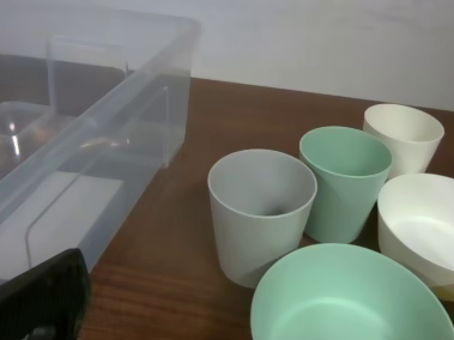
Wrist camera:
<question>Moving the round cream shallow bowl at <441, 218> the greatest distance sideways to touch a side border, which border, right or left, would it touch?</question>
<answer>left</answer>
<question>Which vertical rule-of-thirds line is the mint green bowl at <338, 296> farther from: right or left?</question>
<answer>left</answer>
